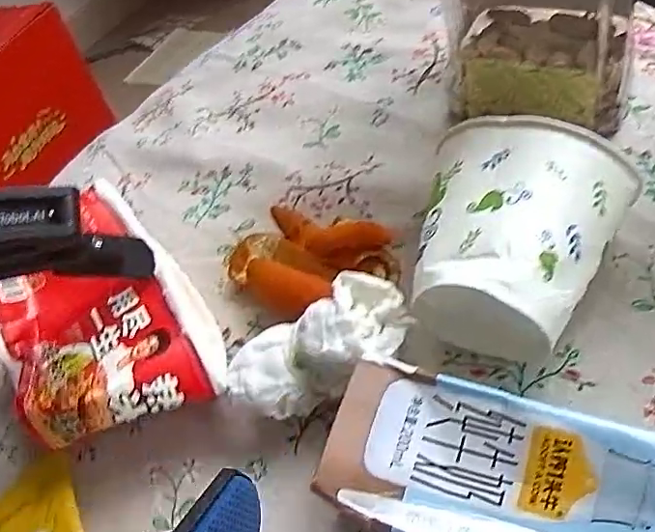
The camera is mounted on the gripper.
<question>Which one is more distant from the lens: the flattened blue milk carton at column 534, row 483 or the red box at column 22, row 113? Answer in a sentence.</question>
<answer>Of the pair the flattened blue milk carton at column 534, row 483 and the red box at column 22, row 113, the one farther out is the red box.</answer>
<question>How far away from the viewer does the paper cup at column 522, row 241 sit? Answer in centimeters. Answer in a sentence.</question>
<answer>In camera coordinates, the paper cup at column 522, row 241 has a depth of 18.8 cm.</answer>
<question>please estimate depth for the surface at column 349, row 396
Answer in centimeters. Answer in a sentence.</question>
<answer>The estimated depth of the surface at column 349, row 396 from the camera is 19.2 cm.</answer>
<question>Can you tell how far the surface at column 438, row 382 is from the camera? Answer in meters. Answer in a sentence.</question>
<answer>From the viewpoint of this photo, the surface at column 438, row 382 is 0.186 m away.</answer>
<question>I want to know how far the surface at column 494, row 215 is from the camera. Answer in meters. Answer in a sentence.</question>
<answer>The estimated depth of the surface at column 494, row 215 from the camera is 0.198 m.</answer>
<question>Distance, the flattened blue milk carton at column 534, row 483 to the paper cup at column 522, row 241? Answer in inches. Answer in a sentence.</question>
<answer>The distance separating the flattened blue milk carton at column 534, row 483 and the paper cup at column 522, row 241 is roughly 3.1 in.</answer>
